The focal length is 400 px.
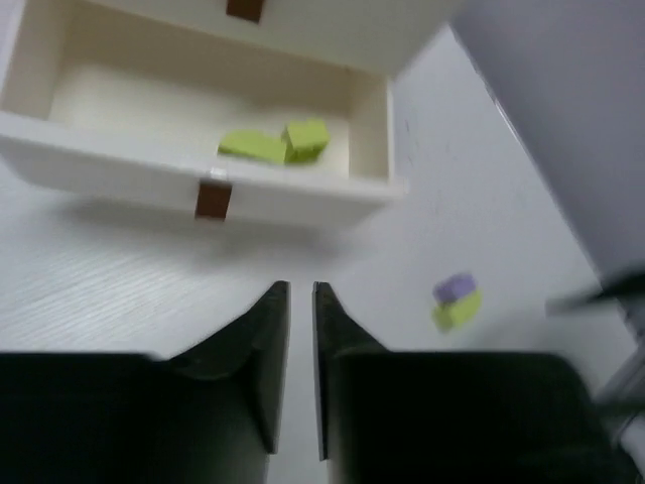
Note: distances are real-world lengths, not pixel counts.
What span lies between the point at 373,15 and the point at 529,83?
45.6 centimetres

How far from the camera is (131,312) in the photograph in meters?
0.330

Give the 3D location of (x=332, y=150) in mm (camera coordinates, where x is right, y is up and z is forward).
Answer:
(14, 79, 329)

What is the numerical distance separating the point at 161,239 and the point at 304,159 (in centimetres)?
14.9

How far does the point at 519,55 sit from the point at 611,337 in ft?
1.335

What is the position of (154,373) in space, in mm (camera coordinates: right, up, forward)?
(-16, -13, 40)

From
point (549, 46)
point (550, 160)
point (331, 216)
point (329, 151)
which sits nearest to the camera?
point (331, 216)

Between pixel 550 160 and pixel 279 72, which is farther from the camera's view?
pixel 550 160

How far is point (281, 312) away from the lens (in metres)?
0.127

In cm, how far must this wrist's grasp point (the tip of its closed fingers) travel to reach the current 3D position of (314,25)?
16.6

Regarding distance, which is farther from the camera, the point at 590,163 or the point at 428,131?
the point at 590,163

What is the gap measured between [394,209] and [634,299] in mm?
227

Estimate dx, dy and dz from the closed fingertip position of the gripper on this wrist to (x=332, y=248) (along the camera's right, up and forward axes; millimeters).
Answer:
(23, 14, 256)

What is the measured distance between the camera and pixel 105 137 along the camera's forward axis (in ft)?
0.697

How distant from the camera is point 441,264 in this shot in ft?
1.464

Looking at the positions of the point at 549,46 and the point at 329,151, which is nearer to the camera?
the point at 329,151

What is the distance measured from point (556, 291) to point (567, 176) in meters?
0.188

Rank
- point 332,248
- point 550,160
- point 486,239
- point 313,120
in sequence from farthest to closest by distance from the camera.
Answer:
point 550,160 > point 486,239 > point 332,248 > point 313,120

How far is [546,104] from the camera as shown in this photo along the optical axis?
0.561m

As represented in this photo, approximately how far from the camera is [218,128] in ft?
0.993

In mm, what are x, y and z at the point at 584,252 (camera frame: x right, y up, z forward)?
(363, -9, 529)

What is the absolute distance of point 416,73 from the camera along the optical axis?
503 millimetres

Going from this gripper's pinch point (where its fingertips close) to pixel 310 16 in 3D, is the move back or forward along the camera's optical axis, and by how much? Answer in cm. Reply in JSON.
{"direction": "forward", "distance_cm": 7.4}

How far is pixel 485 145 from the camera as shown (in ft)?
1.684

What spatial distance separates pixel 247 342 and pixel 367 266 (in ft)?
1.094

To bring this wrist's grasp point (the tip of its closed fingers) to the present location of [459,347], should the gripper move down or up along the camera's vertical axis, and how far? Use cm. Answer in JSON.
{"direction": "down", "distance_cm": 9.3}

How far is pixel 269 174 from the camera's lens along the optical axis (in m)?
0.238
